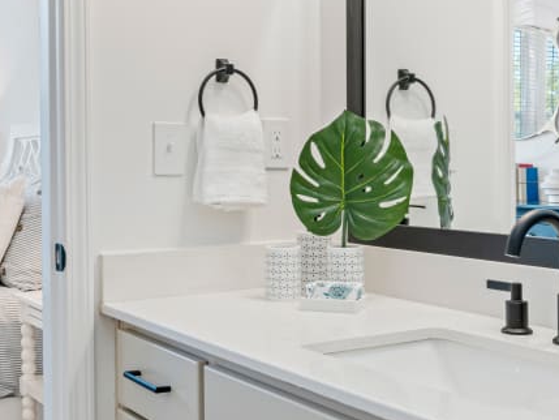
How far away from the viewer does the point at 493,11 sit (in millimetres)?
1666

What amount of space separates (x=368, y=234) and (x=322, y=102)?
0.44m

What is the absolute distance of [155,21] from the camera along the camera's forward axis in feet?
5.99

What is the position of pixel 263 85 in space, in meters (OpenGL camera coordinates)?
(-0.04, 0.28, -1.99)

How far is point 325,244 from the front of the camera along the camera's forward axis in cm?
182

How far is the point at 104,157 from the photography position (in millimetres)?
1774

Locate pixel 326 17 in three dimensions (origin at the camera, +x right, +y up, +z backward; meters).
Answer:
(0.11, 0.45, -2.05)

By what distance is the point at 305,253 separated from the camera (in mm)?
1818

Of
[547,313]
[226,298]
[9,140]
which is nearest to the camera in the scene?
[547,313]

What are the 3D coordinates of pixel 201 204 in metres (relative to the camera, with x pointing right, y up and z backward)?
(-0.17, 0.01, -1.90)

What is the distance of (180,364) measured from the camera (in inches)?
59.2

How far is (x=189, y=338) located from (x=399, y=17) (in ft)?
2.76

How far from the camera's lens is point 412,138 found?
1.86m

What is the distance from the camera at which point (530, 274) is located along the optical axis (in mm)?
1581

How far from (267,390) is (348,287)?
1.44ft

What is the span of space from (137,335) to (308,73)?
752 mm

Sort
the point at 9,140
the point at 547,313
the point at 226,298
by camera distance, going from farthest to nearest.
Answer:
the point at 9,140 > the point at 226,298 > the point at 547,313

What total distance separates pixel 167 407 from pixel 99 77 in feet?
2.18

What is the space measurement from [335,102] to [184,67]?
1.23 ft

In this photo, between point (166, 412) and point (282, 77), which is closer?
point (166, 412)

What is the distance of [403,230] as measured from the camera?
1.89m

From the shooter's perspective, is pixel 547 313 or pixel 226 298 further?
pixel 226 298
